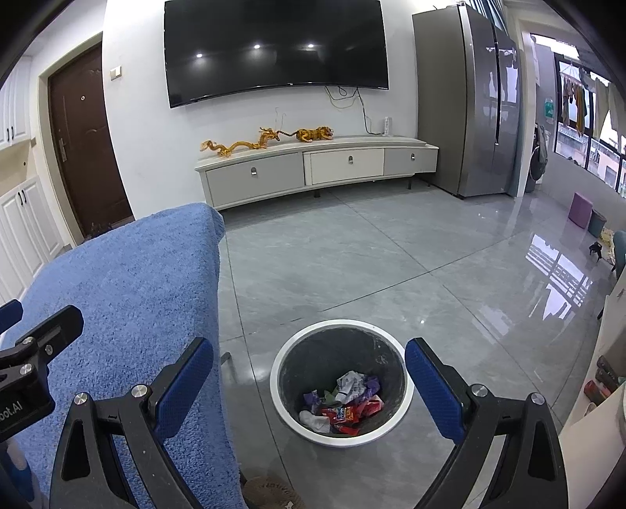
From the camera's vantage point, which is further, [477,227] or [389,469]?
[477,227]

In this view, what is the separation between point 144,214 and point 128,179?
299 millimetres

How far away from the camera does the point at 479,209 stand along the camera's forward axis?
1515 mm

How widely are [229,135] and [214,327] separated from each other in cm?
151.7

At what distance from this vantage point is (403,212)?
1.447 meters

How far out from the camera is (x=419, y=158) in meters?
1.616

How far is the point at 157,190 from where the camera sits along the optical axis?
137.1 centimetres

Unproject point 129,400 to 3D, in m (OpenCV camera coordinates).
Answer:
(-0.062, 0.044, 0.057)

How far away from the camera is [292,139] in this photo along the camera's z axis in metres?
1.436

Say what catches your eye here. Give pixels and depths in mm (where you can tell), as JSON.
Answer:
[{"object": "low media console", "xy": [317, 168], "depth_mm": 1423}, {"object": "tall steel refrigerator", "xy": [475, 101], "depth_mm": 1089}, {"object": "large wall-mounted television", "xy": [276, 49]}, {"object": "bin", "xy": [405, 399], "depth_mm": 327}, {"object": "glossy grey floor tiles", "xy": [391, 266], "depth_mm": 1017}]

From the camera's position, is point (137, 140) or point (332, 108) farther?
point (332, 108)

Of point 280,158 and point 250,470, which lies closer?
point 250,470

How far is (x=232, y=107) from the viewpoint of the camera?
123.7cm

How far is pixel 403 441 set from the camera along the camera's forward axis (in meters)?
0.459

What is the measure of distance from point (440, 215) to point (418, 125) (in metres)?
1.003

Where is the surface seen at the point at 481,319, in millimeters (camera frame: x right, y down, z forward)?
(656, 177, 728)

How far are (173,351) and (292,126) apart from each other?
1.667 m

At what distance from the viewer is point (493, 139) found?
1.333m
